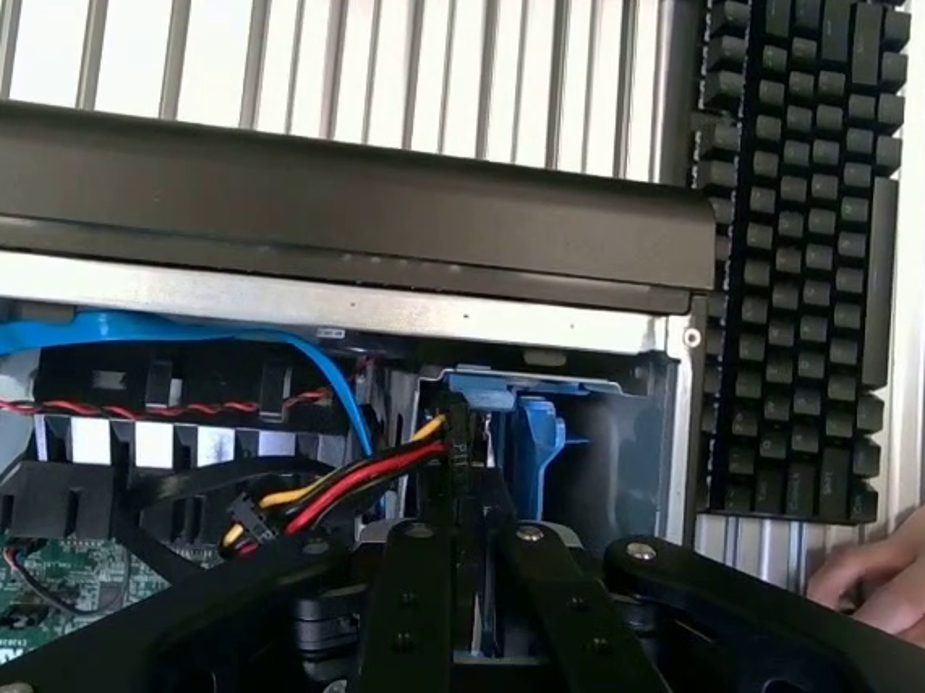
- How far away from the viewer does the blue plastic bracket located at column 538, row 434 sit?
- Around 19cm.
